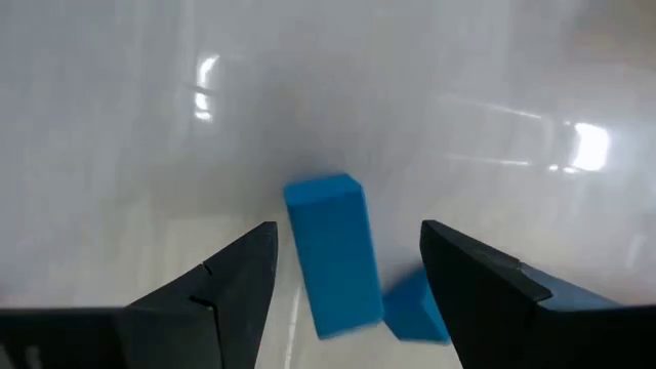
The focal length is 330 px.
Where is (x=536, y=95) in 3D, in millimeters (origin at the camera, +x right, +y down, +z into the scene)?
(104, -43, 163)

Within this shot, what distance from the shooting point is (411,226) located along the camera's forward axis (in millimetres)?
164

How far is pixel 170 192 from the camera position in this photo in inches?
5.46

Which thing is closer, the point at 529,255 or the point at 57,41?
the point at 57,41

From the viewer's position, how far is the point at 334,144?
0.486 ft

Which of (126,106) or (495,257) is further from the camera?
(126,106)

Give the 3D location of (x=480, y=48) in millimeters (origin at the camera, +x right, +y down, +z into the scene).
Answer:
(71, -62, 152)

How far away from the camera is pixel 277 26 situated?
134 mm

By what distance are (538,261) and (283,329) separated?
0.144 meters

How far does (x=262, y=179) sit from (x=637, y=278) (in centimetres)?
23.2

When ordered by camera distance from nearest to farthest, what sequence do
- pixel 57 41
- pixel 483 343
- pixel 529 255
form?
pixel 483 343 < pixel 57 41 < pixel 529 255

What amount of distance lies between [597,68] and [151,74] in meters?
0.209

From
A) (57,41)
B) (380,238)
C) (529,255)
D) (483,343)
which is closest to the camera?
(483,343)

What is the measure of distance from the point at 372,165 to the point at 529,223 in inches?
3.78

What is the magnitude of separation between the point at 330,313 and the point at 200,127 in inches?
3.55

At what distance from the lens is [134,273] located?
143 millimetres

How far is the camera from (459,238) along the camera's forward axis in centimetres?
9.0

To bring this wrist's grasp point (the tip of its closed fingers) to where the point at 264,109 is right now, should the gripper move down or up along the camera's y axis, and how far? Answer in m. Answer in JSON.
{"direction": "up", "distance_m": 0.049}

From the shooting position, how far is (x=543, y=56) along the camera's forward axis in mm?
159

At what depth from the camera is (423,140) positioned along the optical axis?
6.14 inches

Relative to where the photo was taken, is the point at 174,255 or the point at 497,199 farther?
the point at 497,199

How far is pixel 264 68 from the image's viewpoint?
13.6 cm

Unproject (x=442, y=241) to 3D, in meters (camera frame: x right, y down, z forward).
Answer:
(0.032, 0.016, 0.090)

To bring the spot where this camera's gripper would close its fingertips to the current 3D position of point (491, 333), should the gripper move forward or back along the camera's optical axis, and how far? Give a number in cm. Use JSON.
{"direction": "back", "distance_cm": 3.8}

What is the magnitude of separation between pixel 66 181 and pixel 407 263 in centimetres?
15.4

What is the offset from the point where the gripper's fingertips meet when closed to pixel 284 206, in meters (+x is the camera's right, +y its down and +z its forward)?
(-0.029, -0.008, 0.040)

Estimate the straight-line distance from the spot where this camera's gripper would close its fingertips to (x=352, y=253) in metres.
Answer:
0.018
